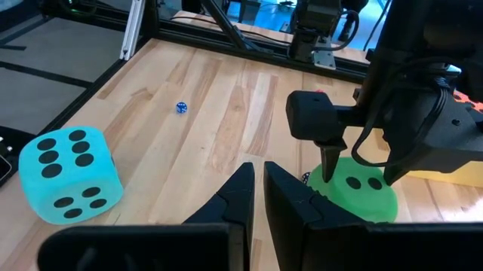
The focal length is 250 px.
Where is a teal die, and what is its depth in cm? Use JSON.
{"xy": [69, 178], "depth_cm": 23.8}
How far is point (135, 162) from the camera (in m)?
0.349
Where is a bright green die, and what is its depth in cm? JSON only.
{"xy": [358, 190], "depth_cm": 27.6}
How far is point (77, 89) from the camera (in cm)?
166.0
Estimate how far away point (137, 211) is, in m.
0.302
